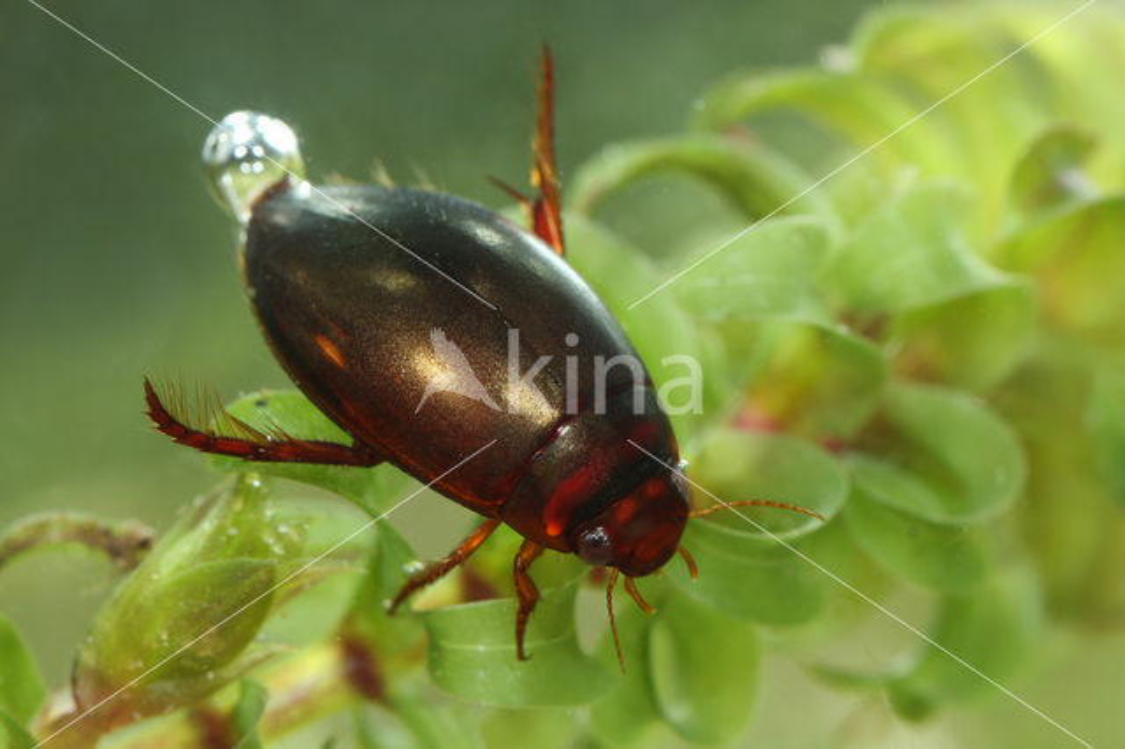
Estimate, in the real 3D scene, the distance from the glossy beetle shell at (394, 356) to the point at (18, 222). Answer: The glossy beetle shell at (394, 356) and the point at (18, 222) are 0.017 m apart.
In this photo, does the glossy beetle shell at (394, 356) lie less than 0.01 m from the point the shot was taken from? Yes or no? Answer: No.
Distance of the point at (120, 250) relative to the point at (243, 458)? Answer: Measured in 3D, the distance from the point at (243, 458) to the point at (120, 250) is 0.016 m.
